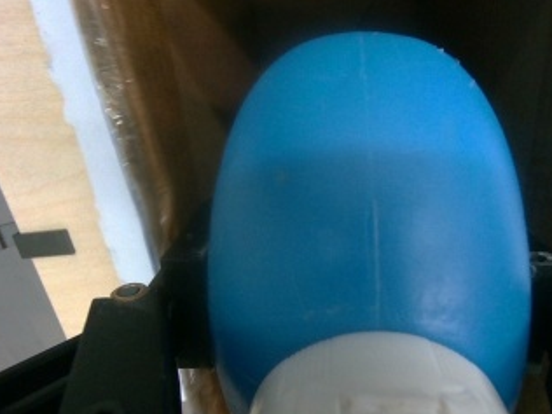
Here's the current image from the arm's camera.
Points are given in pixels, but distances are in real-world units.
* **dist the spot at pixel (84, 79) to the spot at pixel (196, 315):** 22 centimetres.
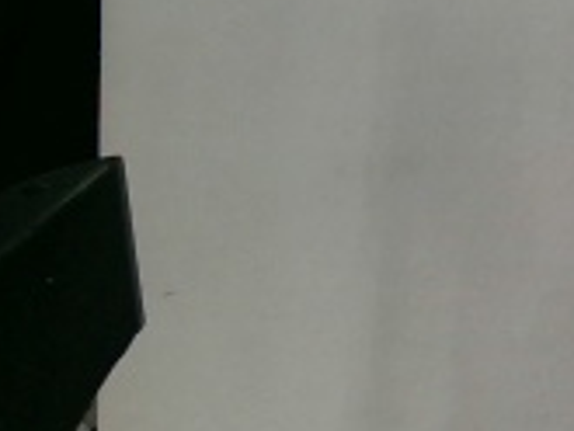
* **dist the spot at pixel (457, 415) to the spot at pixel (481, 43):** 10 centimetres.
